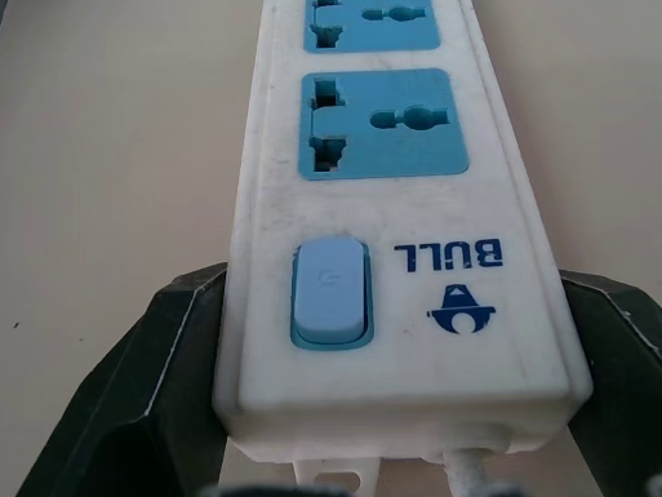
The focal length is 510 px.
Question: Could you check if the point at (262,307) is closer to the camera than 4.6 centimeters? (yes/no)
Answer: no

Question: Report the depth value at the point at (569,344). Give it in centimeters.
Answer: 7.5 centimeters

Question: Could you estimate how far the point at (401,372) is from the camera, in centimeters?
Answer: 7.4 centimeters

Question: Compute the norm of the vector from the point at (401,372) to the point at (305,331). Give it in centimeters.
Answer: 1.5 centimeters

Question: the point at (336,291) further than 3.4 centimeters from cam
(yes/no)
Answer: yes

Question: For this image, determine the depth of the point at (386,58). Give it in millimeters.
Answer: 114 millimeters

